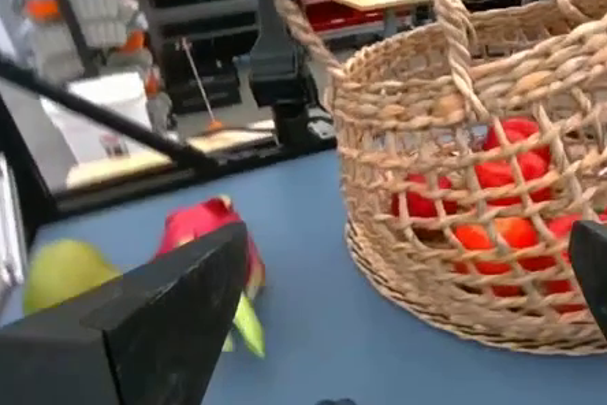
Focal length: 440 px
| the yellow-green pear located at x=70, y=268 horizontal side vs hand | Left |
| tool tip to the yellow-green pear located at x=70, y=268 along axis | 24cm |
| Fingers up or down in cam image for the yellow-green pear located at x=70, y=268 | Down |
